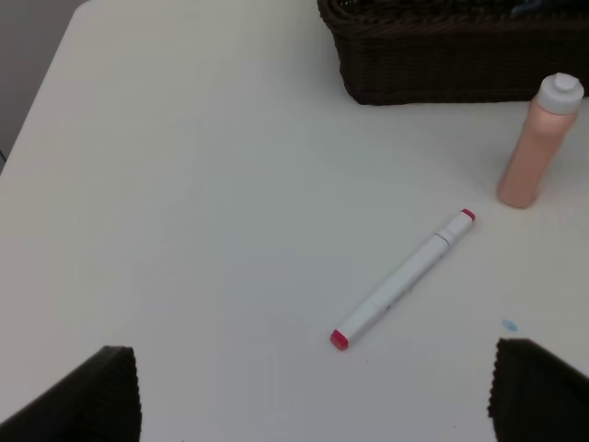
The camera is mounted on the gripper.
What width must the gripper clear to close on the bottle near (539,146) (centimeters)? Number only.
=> 3.0
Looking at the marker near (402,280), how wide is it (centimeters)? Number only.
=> 1.7
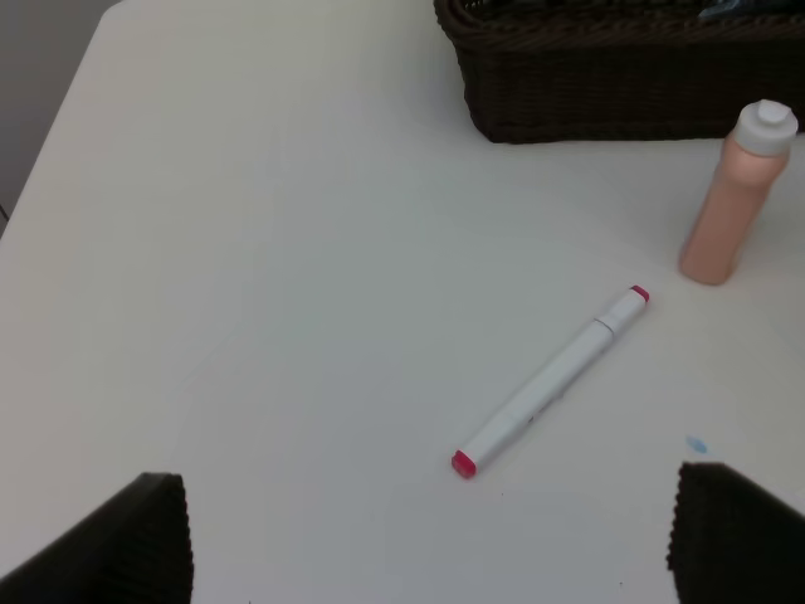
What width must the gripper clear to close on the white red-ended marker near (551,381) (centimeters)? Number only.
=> 1.5
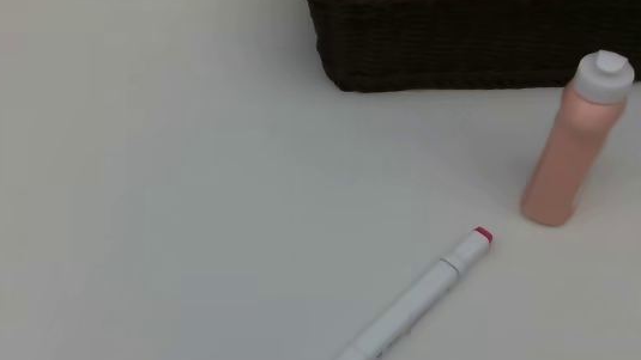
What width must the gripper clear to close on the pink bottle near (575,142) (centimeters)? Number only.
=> 2.7
